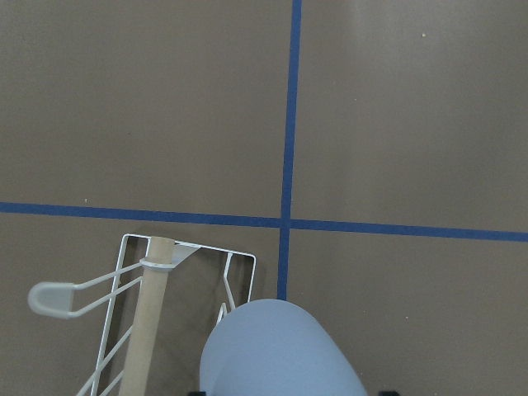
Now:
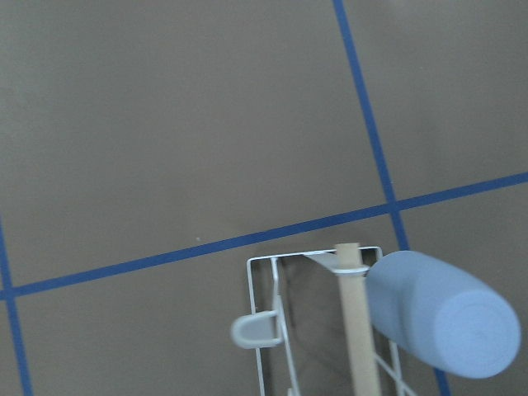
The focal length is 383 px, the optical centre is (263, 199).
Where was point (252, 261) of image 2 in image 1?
[129, 237]
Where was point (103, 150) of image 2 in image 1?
out of view
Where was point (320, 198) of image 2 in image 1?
[217, 194]
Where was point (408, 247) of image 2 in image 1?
[287, 264]
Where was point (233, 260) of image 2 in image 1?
[113, 230]
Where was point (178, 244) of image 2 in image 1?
[66, 200]
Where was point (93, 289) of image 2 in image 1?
out of view
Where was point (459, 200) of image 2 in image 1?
[350, 235]
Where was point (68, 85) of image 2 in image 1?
out of view
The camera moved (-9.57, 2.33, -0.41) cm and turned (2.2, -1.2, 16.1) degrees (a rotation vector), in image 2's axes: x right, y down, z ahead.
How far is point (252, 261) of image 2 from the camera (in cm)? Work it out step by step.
Match in image 1: (129, 237)
Lens distortion: small
Corrected for the turn = (129, 237) rotated by (-2.2, 1.2, -16.1) degrees = (155, 286)
Shift in x = 155 - 252 = -97 px
Pixels from centre = 155 - 263 = -108 px
Depth = (focal length * move right - pixels from centre * move ahead) / shift = (383 * (-9.57) - (-108) * (-0.41)) / (-97) = (-3665.31 - 44.28) / (-97) = -3709.59 / (-97) = 38.2 cm
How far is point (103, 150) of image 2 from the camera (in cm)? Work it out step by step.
Match in image 1: out of view, so can't triangulate
Depth ≈ 41.3 cm
